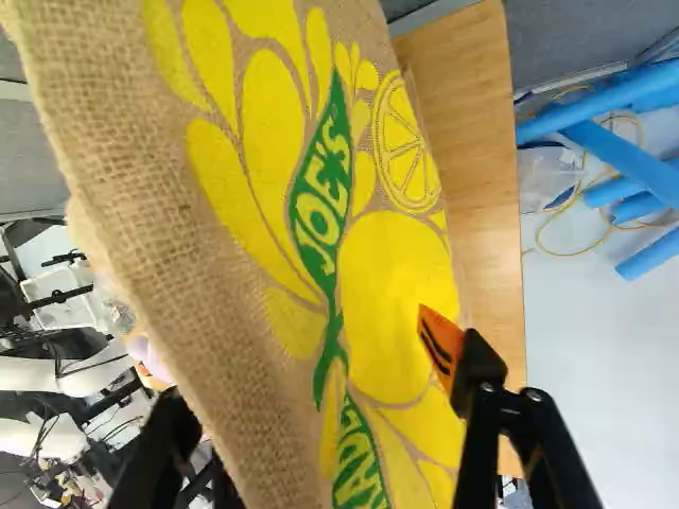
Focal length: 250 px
pixel 598,82 depth from viewpoint: 66.5 cm
pixel 495,248 compared to pixel 534,411, nearer: Pixel 534,411
depth of pixel 634,214: 73.0 cm
pixel 482,473 compared to pixel 503,405, nearer: Pixel 482,473
3D distance between pixel 488,143 and pixel 598,82: 75.7 cm
pixel 488,143 range from camera: 27.4 cm
